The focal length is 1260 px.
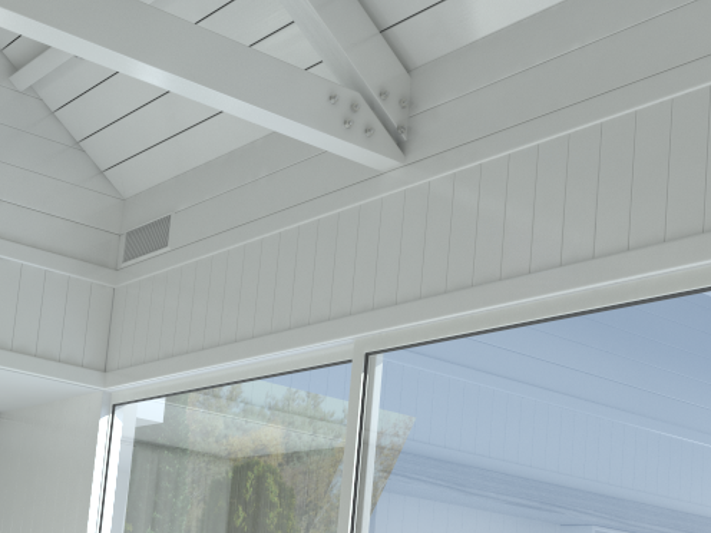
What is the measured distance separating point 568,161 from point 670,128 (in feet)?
1.32

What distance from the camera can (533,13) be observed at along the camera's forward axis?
15.6 feet

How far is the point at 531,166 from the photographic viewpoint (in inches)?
180

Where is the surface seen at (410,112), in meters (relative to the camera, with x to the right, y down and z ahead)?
(0.21, -0.59, 5.16)

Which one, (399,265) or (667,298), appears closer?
(667,298)

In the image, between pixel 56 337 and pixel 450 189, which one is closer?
pixel 450 189

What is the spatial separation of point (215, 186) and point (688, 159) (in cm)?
274

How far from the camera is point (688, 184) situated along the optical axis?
401 centimetres

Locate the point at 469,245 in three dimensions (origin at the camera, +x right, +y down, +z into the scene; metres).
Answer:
(0.41, -0.07, 4.70)

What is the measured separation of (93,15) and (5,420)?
390 centimetres

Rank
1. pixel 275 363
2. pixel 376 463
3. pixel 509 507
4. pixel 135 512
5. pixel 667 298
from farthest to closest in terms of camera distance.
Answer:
pixel 135 512
pixel 275 363
pixel 376 463
pixel 509 507
pixel 667 298

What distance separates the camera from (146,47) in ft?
14.5

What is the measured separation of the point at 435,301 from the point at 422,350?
0.19 m

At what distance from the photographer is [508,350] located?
4.45 metres

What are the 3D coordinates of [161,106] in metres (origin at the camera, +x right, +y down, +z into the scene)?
(-0.94, -0.76, 6.23)

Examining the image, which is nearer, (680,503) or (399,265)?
(680,503)

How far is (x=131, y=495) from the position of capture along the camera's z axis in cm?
629

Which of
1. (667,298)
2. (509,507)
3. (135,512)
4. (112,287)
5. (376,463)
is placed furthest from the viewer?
(112,287)

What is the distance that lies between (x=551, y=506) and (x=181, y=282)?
270 cm

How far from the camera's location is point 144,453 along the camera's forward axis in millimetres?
6291

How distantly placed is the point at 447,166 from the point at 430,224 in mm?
219

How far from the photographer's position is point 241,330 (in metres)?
5.73

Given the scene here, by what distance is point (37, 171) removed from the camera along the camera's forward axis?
663 cm
